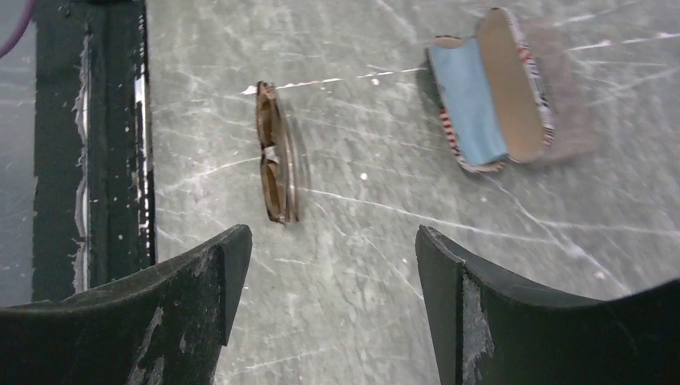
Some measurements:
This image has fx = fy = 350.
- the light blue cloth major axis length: 13.5cm.
